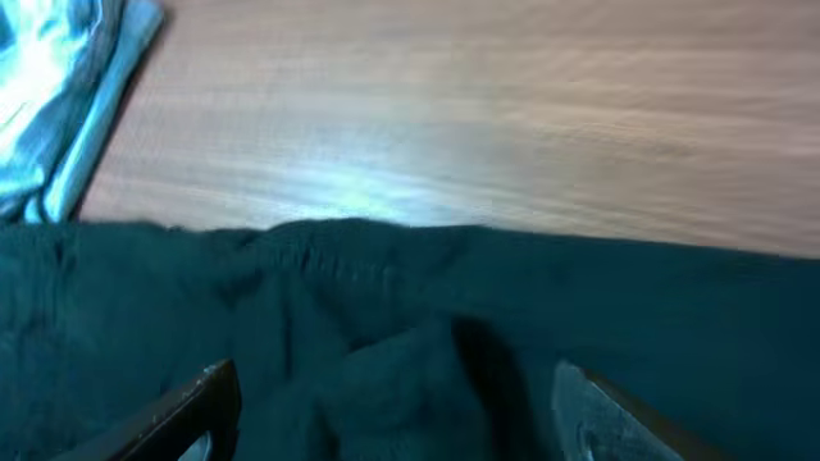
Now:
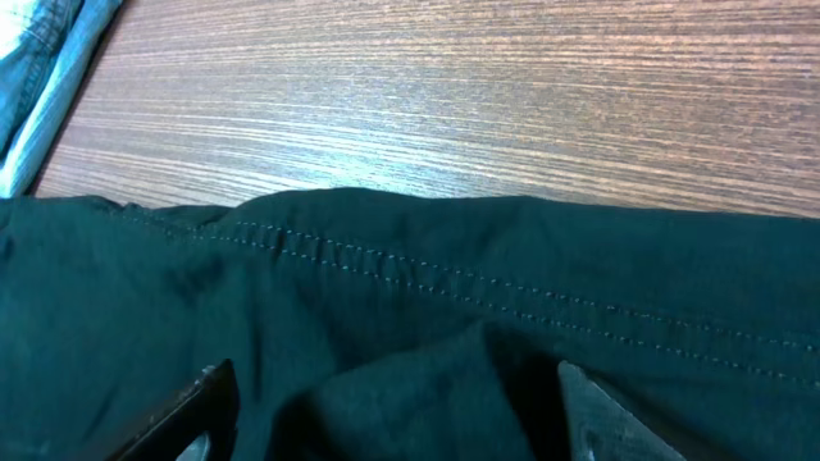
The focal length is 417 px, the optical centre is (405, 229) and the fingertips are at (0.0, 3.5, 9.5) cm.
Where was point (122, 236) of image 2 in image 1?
[173, 253]
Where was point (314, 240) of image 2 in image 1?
[331, 258]
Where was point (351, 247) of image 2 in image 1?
[358, 264]
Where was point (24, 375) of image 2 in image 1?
[91, 365]
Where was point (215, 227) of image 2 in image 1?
[254, 248]
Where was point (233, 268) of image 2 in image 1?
[270, 278]
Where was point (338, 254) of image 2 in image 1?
[349, 268]
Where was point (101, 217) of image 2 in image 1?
[154, 238]
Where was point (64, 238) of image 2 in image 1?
[123, 255]
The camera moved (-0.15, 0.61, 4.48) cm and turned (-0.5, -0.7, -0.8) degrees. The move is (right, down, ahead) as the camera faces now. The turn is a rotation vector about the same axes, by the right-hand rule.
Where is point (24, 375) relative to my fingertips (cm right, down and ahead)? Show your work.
Match in image 1: (91, 365)
Lens distortion: small
With the camera's turn undone = (91, 365) rotated by (0.5, 0.7, 0.8) degrees = (98, 355)
Parallax in x = 98 − 24 = 74 px
Pixels from centre = 98 − 405 = -307 px
Depth = (focal length × move right − pixels from centre × move ahead) / parallax = (417 × (-0.15) − (-307) × 4.48) / 74 = (-62.55 − (-1375.36)) / 74 = 1312.81 / 74 = 17.7 cm
Right of the camera ≈ -16.4 cm
Down from the camera ≈ 6.3 cm
From the fingertips = (right, down, depth) − fingertips = (-16.4, 6.3, 17.7) − (0.0, 3.5, 9.5) = (-16.4, 2.8, 8.2) cm
Between the fingers? no
